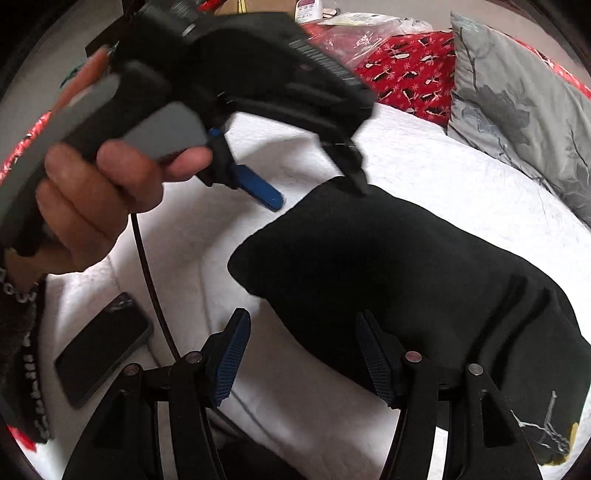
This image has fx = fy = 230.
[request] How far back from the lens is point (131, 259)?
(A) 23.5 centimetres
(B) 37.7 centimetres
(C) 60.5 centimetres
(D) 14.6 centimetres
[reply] A
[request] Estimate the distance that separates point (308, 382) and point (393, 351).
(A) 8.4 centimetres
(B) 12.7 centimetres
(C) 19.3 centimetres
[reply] A
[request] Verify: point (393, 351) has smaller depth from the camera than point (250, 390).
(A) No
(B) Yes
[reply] B
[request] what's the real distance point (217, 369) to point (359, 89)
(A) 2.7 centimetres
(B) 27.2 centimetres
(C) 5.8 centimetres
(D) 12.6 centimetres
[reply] D
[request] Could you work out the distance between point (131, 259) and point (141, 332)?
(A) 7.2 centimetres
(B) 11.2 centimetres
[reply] B
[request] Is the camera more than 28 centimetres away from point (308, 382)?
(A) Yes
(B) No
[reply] B
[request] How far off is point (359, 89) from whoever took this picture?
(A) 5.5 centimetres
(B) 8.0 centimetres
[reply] B
